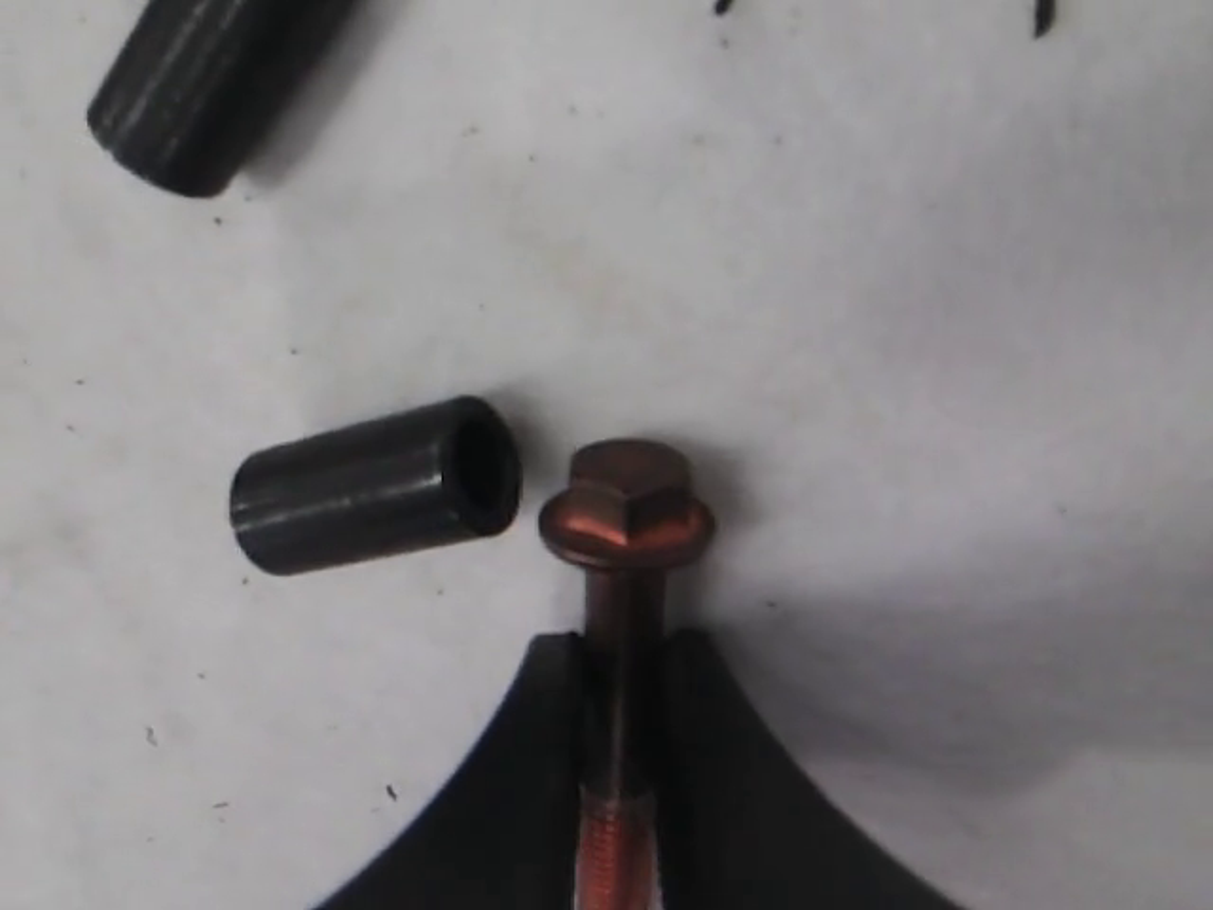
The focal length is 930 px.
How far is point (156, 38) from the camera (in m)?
0.10
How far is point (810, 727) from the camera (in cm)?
10.9
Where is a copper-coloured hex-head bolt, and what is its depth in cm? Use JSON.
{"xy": [624, 514], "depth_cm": 9.3}
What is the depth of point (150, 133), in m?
0.10
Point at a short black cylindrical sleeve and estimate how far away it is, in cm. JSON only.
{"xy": [376, 505], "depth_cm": 9.8}
